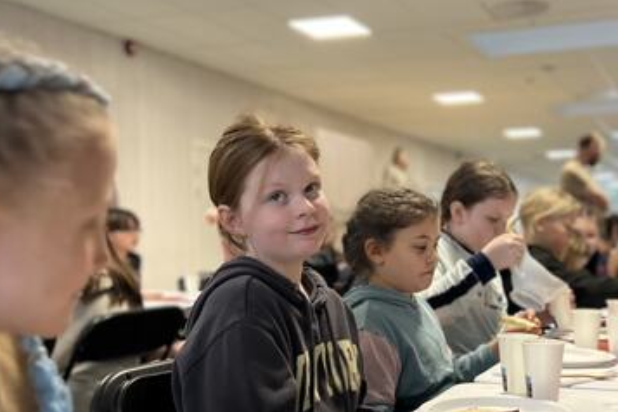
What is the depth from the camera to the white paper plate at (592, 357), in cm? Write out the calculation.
Edges: (562, 355), (615, 357)
Actual size across the line of sight ≈ 12.0 cm
Size in the image = √((615 − 562)² + (357 − 355)²) = 53 px
Focal length ≈ 820 px
Depth = focal length × actual size ÷ size in the image = 820 × 12.0 ÷ 53 = 185.7 cm
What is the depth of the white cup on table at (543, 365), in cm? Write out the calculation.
Edges: (544, 338), (540, 400)
Actual size across the line of sight ≈ 10.7 cm
Size in the image = √((544 − 540)² + (400 − 338)²) = 62 px
Depth = focal length × actual size ÷ size in the image = 820 × 10.7 ÷ 62 = 141.5 cm
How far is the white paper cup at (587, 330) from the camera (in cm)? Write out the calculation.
Edges: (585, 308), (585, 348)
Actual size across the line of sight ≈ 9.8 cm
Size in the image = 348 − 308 = 40 px
Depth = focal length × actual size ÷ size in the image = 820 × 9.8 ÷ 40 = 200.9 cm
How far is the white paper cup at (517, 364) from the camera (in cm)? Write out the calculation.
Edges: (518, 333), (509, 394)
Actual size across the line of sight ≈ 11.0 cm
Size in the image = √((518 − 509)² + (394 − 333)²) = 62 px
Depth = focal length × actual size ÷ size in the image = 820 × 11.0 ÷ 62 = 145.5 cm
